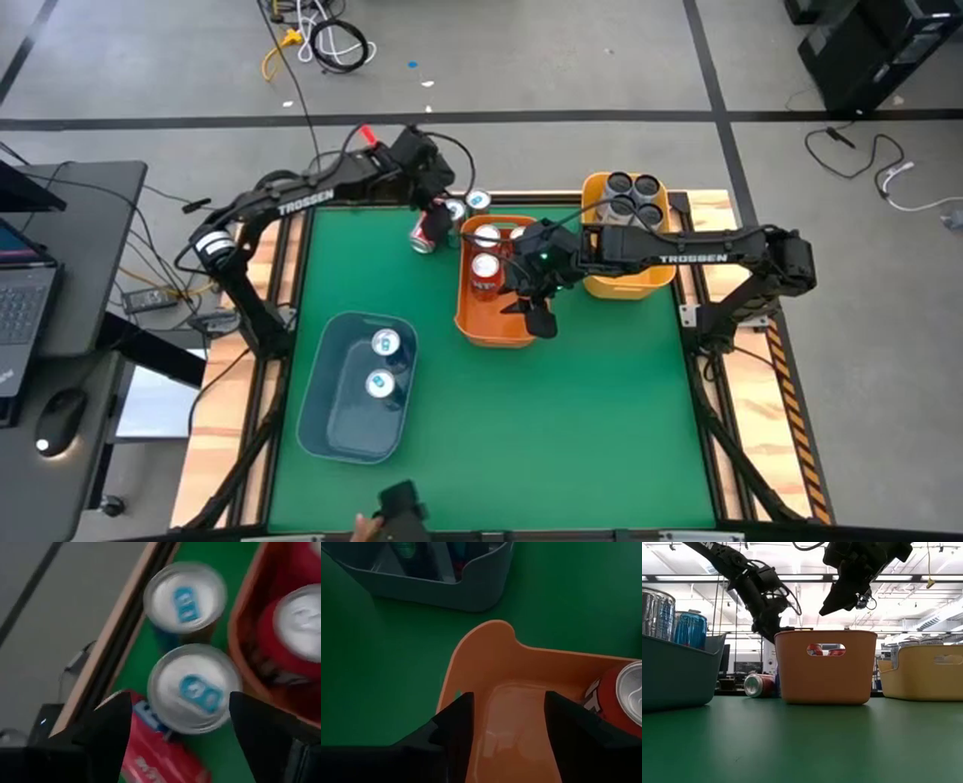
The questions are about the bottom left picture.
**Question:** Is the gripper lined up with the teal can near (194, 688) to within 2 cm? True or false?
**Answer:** true

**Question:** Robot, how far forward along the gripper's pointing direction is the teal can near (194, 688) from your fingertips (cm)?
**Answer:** ~1.4 cm

